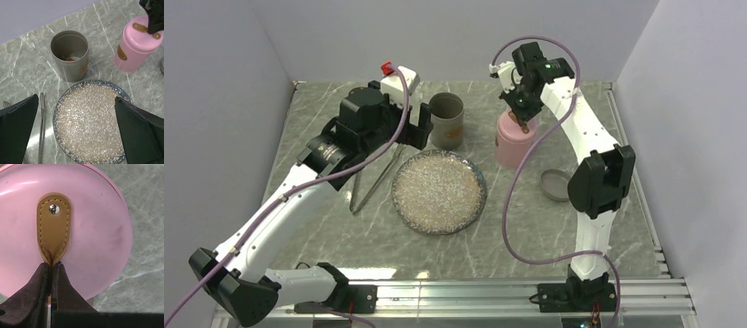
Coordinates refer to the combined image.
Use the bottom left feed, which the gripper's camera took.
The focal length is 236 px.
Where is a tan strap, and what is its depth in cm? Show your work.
Location: (54, 225)
Opposite edges: (36, 229), (70, 229)
Apparent size = 70 - 36 = 34 px
Actual size ≈ 1.9 cm
Distance from the camera = focal length * actual size / apparent size = 236 * 1.9 / 34 = 13.2 cm
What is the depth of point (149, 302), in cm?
40.9
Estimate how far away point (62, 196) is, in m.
0.13
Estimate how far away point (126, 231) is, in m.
0.14
